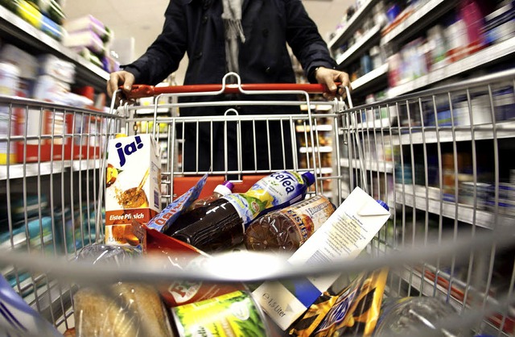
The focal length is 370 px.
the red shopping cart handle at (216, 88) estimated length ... 517 millimetres
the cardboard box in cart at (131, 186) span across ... 108 millimetres
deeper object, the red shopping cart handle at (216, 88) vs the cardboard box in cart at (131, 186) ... the red shopping cart handle
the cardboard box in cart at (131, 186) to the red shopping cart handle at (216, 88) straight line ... 325 millimetres
